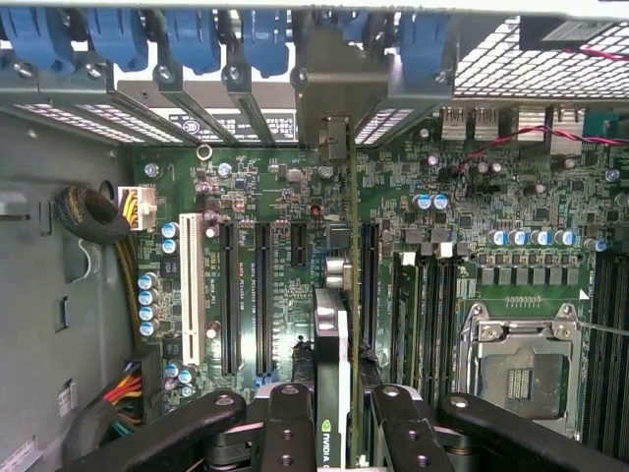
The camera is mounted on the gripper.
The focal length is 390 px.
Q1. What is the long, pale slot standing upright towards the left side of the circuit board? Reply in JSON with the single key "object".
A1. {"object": "expansion slot"}

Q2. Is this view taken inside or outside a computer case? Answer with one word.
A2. Inside

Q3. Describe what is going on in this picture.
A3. A black gripper reaches in from the bottom of the view and holds a graphics card edge-on over a green circuit board. The board has expansion slots, memory slots, small round capacitors and a metal-framed square socket. Blue clips line the metal brackets at the top, and bundled cables run along the grey metal on the left.

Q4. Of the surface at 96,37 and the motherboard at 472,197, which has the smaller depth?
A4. surface at 96,37

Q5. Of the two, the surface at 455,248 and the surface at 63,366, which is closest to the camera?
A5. surface at 63,366

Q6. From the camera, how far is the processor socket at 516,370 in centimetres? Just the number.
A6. 23.5

